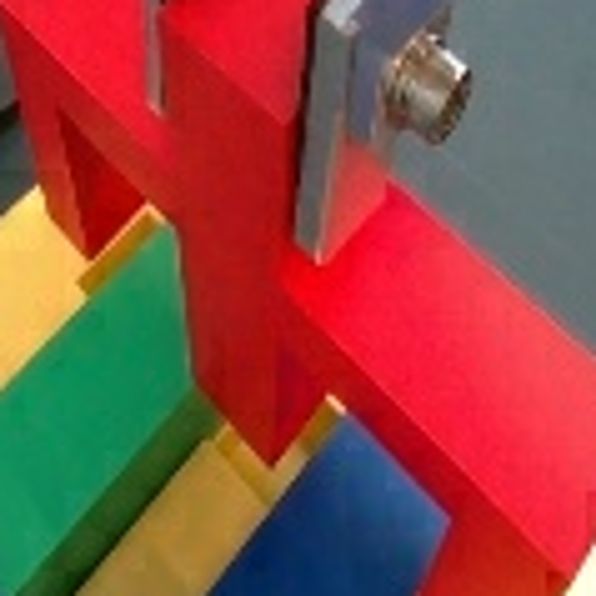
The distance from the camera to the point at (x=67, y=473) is 20.2 centimetres.
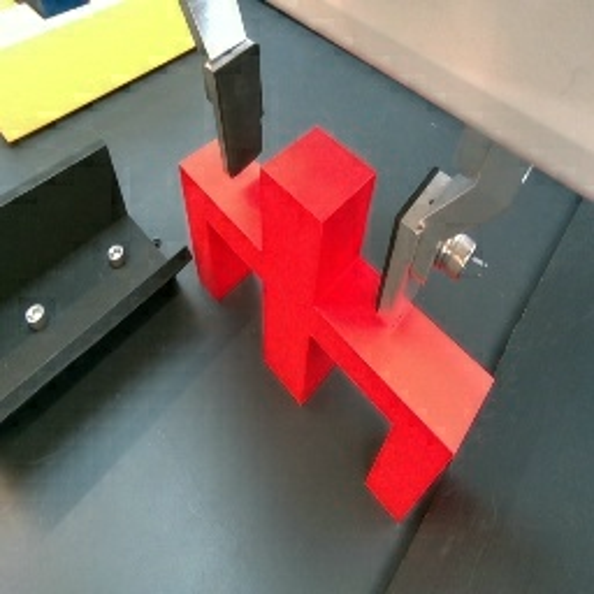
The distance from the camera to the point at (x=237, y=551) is 16.1 centimetres.
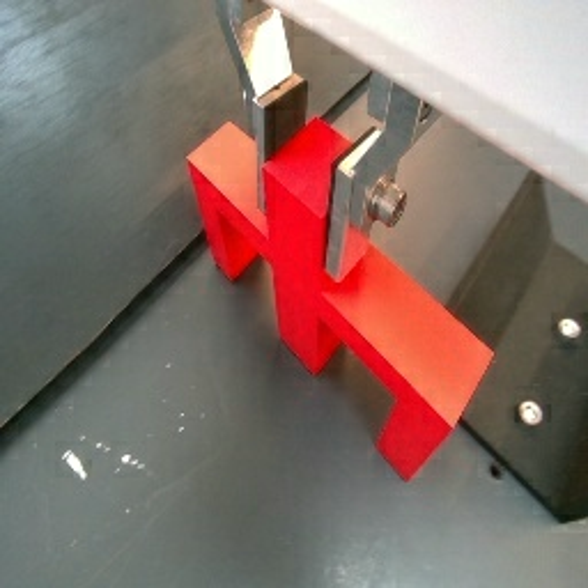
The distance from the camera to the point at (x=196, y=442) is 19.6 centimetres.
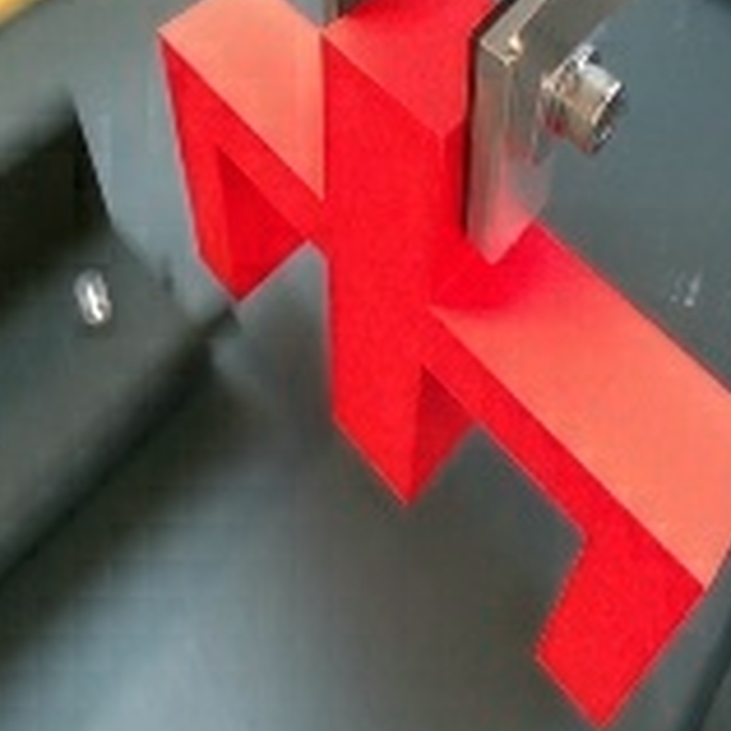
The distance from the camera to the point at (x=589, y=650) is 16.4 centimetres.
